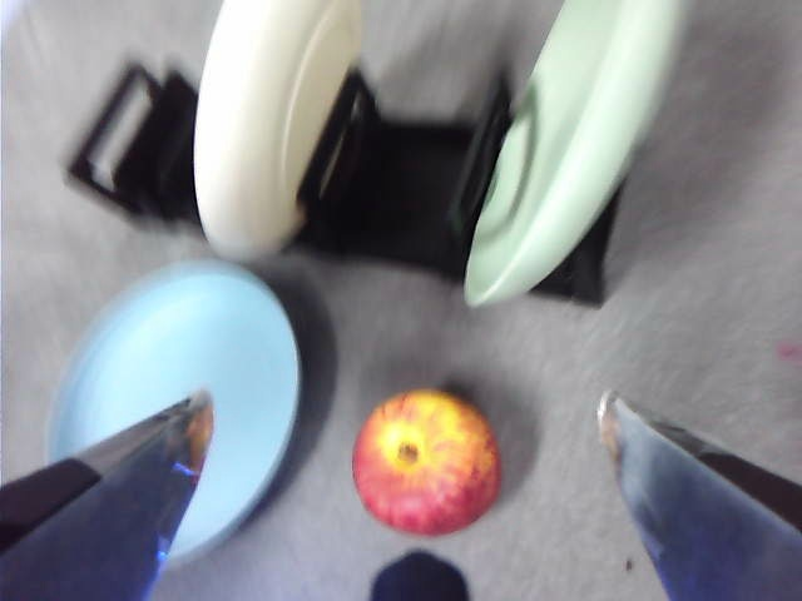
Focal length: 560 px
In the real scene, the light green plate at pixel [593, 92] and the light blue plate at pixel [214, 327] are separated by 321 millimeters, point to point.
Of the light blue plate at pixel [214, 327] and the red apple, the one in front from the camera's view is the red apple.
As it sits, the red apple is 64 millimeters tall.
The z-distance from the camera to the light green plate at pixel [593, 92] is 185 millimeters.
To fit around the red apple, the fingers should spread 71 millimeters.
